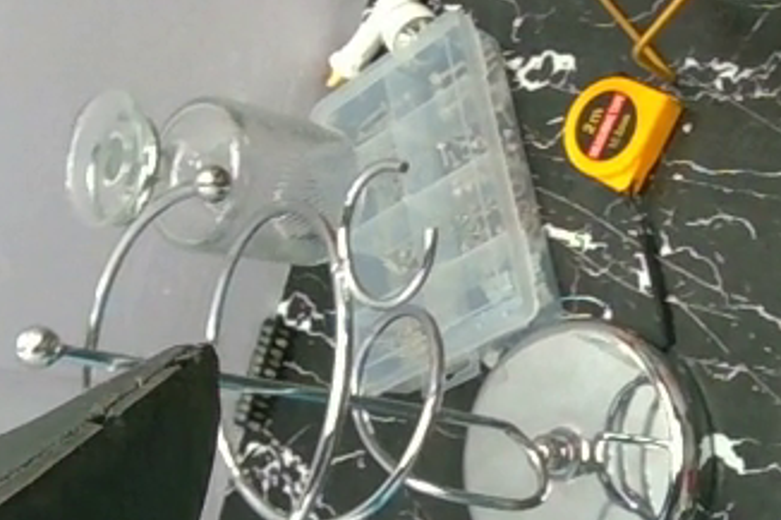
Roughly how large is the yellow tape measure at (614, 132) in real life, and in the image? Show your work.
Actual size ~ 5.6 cm
Edges: (592, 178), (640, 84)
Size in the image = sqrt((640 - 592)**2 + (178 - 84)**2) = 106 px
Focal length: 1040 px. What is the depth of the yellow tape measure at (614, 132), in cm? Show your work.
Distance = focal length * actual size / size in the image = 1040 * 5.6 / 106 = 54.9 cm
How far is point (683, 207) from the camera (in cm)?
54.5
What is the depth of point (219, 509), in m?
0.724
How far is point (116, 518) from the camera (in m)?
0.112
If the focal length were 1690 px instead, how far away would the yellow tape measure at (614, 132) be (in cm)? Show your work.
Distance = focal length * actual size / size in the image = 1690 * 5.6 / 106 = 89.3 cm
